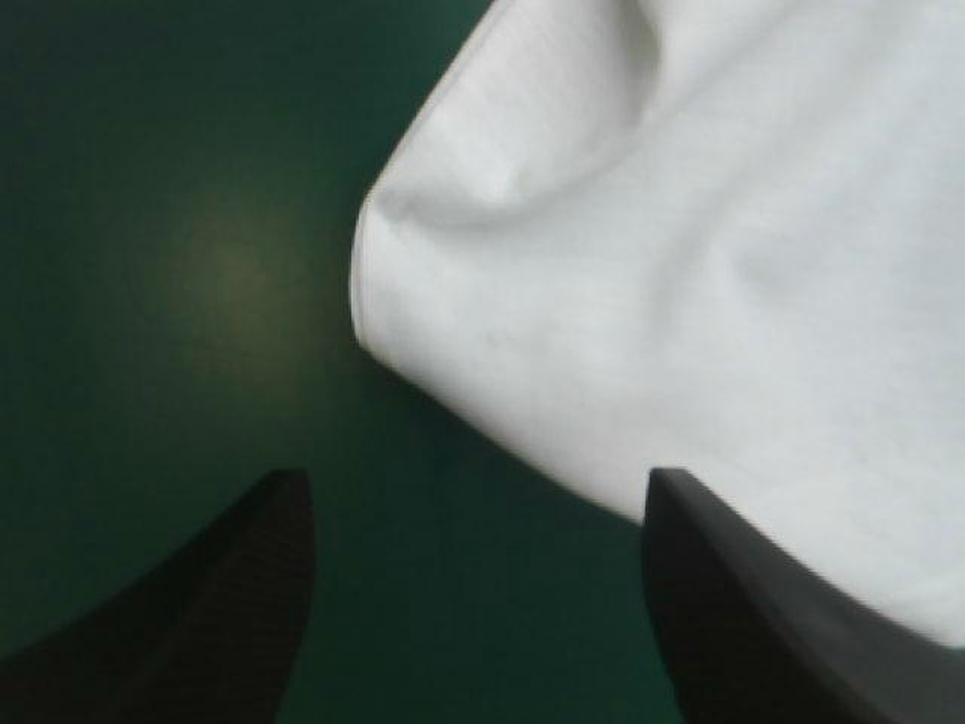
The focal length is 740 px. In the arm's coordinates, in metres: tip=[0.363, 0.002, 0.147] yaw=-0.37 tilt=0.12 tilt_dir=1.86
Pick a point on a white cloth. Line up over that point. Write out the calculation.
White cloth: pixel (661, 237)
Spot straight below the gripper: (499, 384)
Gap right in the picture ≈ 0.037 m
Gap up in the picture ≈ 0.035 m
Picture right, in the arm's axes = (cos(yaw), sin(yaw)) = (cos(-0.37), sin(-0.37)) = (0.932, -0.362)
Picture up, in the arm's axes = (-sin(yaw), cos(yaw)) = (0.362, 0.932)
Move = gap right * picture right + gap up * picture up = 0.037 * (0.932, -0.362) + 0.035 * (0.362, 0.932) = (0.047, 0.019) m
Target = tip + move = (0.363, 0.002) + (0.047, 0.019) = (0.410, 0.021) m
Distance to move = sqrt(0.047^2 + 0.019^2) = 0.051 m
Lined up to begin with (within 0.02 m)? 0.051 >= 0.02, so no
